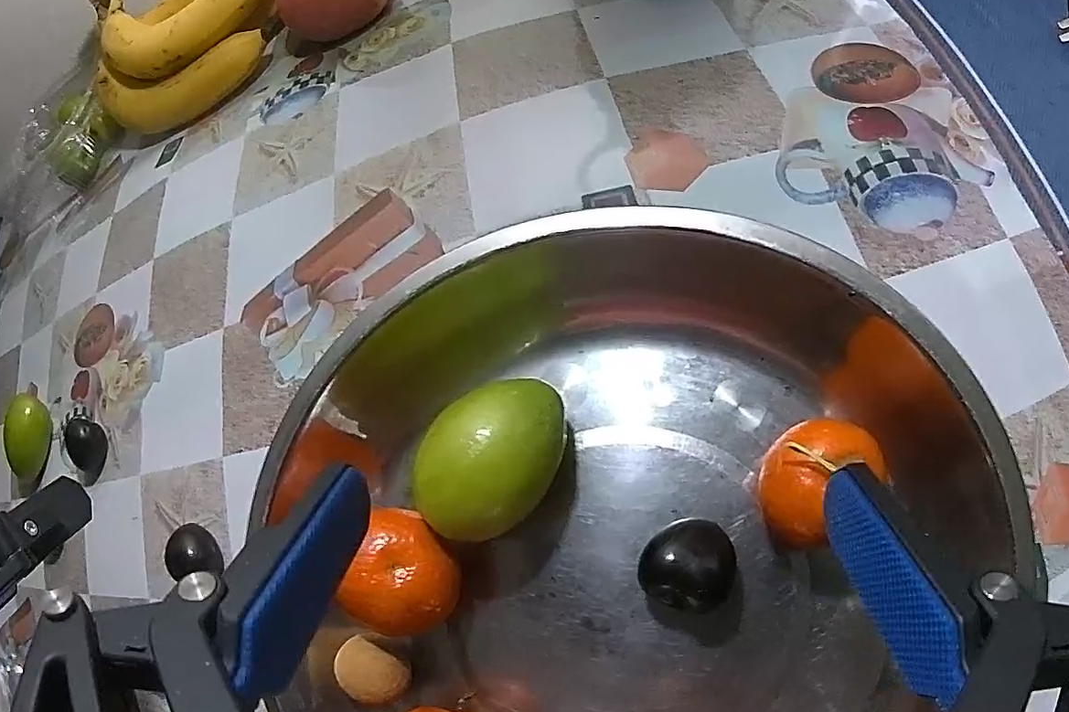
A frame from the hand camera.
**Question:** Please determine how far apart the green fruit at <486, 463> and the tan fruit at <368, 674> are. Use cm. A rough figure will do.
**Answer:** 8 cm

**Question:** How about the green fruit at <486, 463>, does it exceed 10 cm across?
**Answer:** no

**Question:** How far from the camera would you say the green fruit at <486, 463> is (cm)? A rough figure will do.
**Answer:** 15 cm

